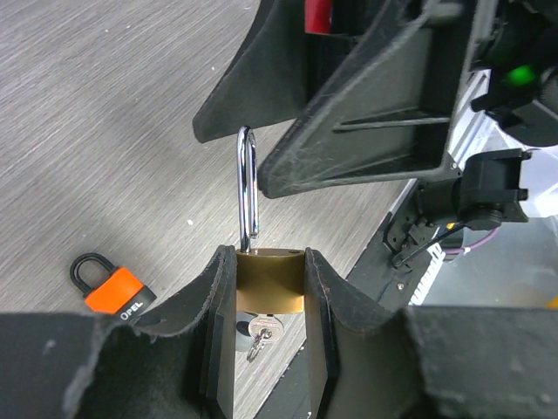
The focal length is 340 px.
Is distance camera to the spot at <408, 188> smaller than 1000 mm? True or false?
True

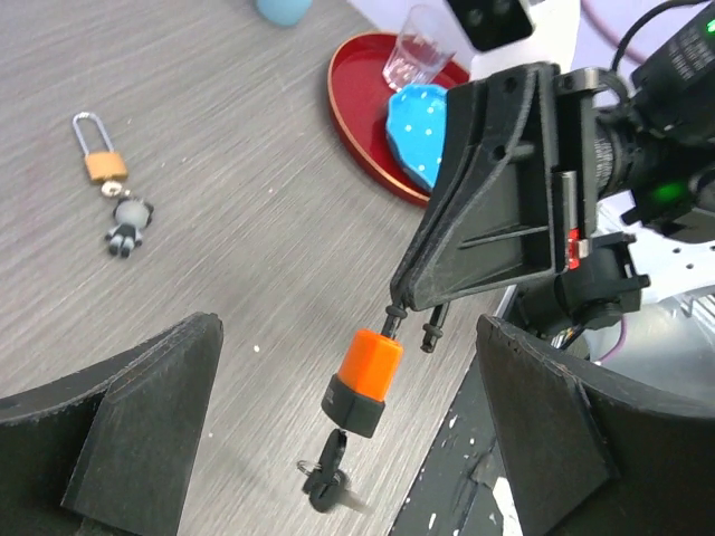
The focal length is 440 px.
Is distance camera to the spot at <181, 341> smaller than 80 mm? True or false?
False

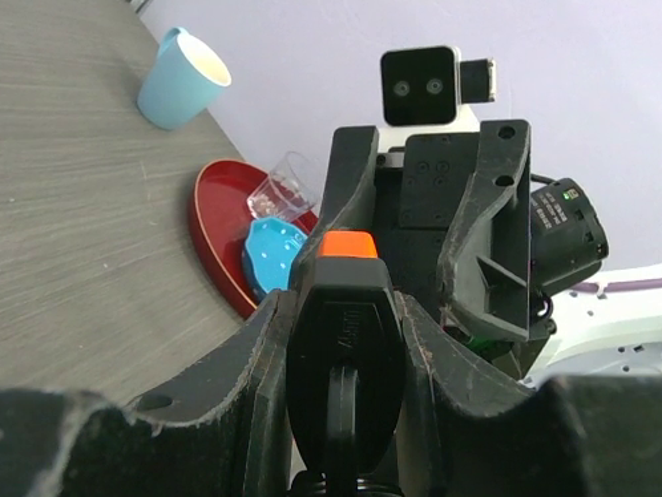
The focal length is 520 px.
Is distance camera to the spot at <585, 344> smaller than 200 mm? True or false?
False

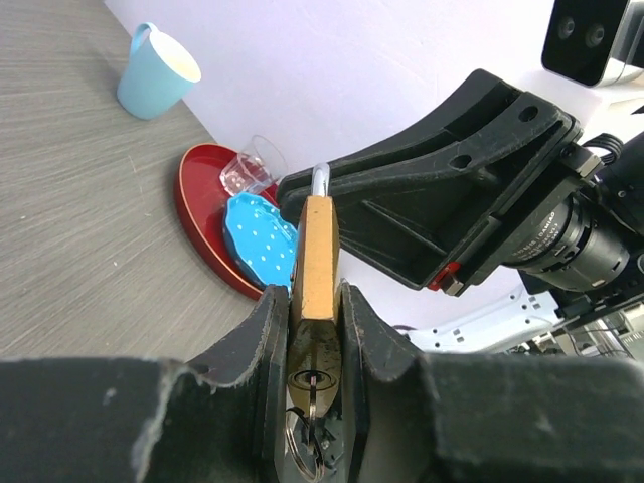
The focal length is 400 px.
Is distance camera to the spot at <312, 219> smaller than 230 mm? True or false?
True

